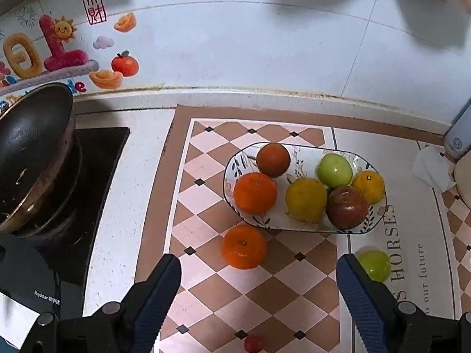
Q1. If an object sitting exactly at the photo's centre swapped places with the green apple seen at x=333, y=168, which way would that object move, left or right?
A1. right

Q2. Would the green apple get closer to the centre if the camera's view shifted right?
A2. yes

